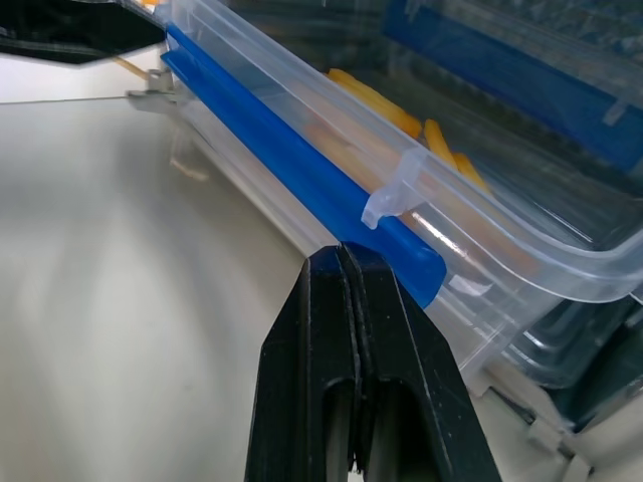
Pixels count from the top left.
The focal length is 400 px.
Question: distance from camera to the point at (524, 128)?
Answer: 261 millimeters, roughly.

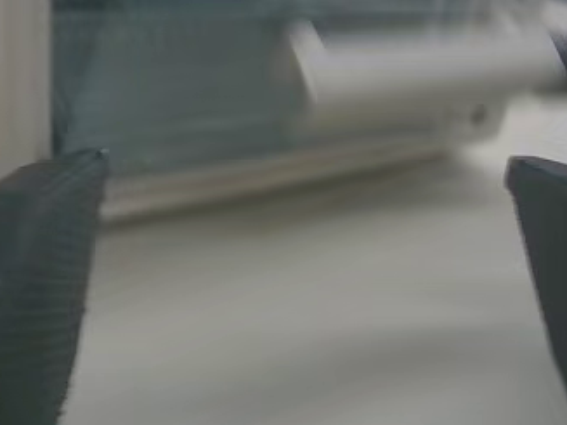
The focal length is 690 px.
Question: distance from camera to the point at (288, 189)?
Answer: 383 millimeters, roughly.

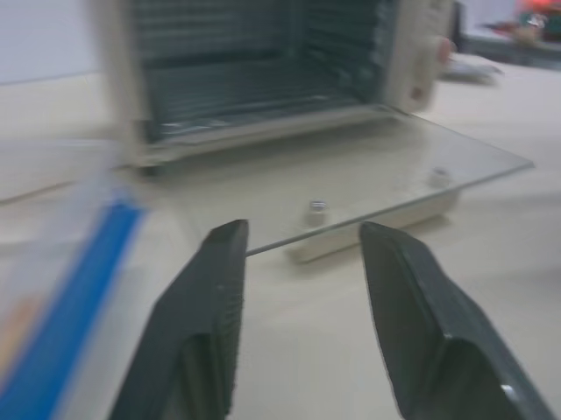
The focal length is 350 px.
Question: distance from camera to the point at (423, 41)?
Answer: 327 millimeters, roughly.

